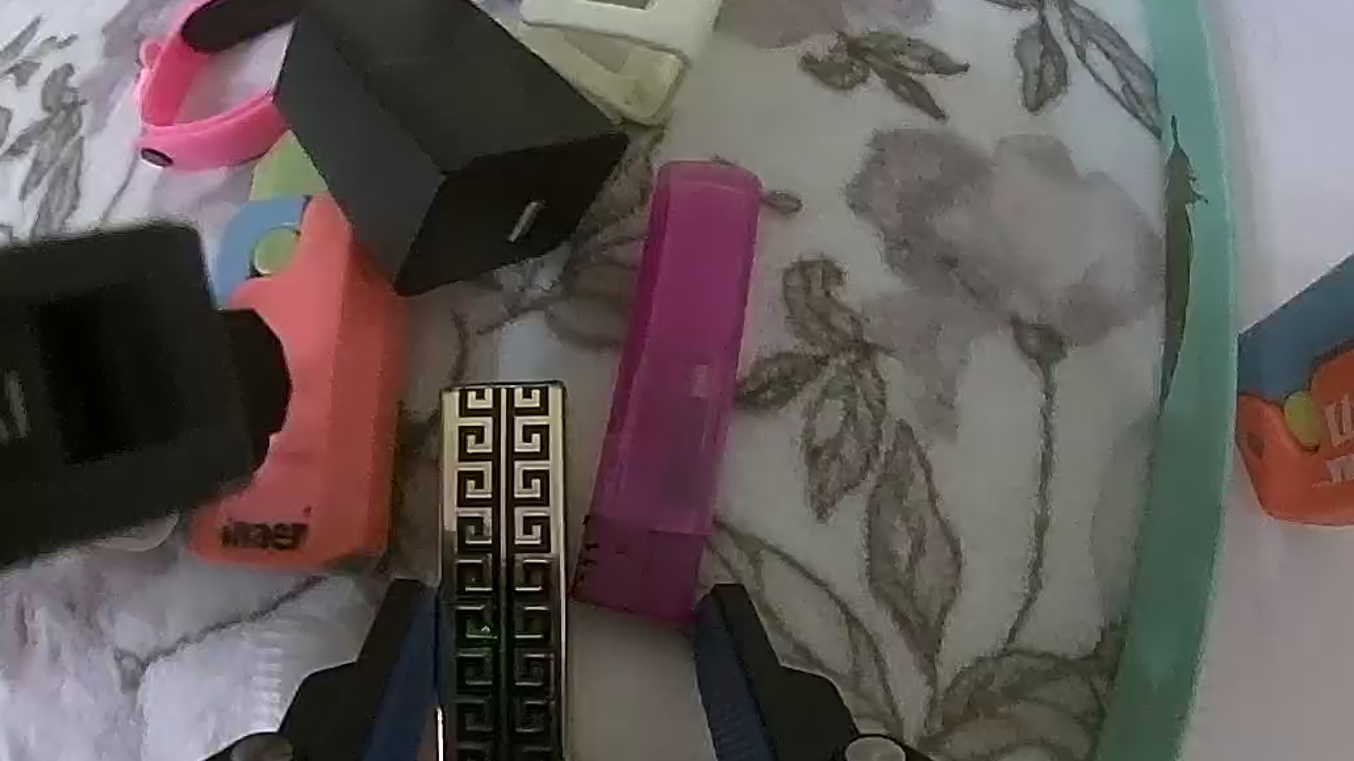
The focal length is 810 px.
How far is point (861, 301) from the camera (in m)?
0.14
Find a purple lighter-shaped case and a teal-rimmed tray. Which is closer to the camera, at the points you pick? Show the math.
Purple lighter-shaped case: pixel (677, 372), depth ≈ 13.3 cm
Teal-rimmed tray: pixel (1202, 384), depth ≈ 10.5 cm
Comparison: 10.5 < 13.3
Closer: teal-rimmed tray
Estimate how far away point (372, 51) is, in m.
0.12
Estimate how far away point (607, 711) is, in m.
0.13
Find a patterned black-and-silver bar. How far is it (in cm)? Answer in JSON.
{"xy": [505, 623], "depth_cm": 11.7}
